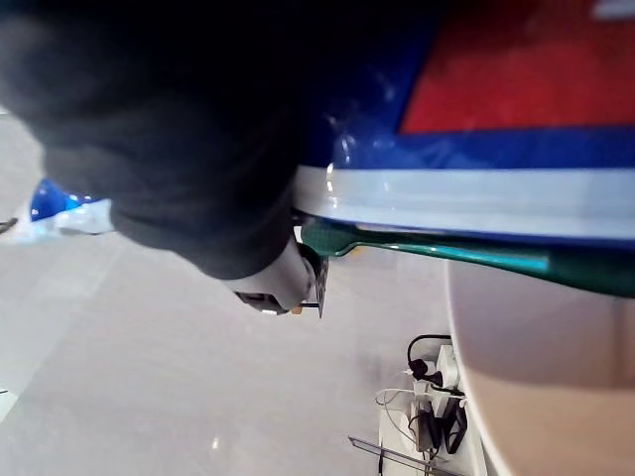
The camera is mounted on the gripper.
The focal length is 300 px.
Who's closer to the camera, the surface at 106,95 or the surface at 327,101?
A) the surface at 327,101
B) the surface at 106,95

B)

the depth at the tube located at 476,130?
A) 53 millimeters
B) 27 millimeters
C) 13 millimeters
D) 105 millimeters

A)

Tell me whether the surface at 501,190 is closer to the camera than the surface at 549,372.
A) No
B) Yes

B)

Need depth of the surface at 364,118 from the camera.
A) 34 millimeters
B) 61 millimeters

B)

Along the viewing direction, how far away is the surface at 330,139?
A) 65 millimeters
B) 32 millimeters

A)

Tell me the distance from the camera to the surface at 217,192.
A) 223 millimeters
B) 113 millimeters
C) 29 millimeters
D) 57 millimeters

D)

